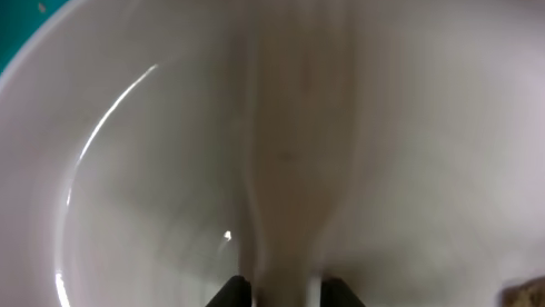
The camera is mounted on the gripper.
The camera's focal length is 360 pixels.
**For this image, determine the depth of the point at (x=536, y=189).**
Approx. 7.9 centimeters.

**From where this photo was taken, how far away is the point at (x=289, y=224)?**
Approx. 9.0 centimeters.

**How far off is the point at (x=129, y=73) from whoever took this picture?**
Approx. 8.7 centimeters.

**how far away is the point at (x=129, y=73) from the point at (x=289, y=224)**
Approx. 5.3 centimeters.

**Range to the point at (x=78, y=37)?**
Approx. 8.2 centimeters.

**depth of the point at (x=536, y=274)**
Approx. 8.5 centimeters.

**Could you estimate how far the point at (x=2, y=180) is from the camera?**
Approx. 9.1 centimeters.

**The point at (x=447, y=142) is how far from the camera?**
Approx. 8.1 centimeters.

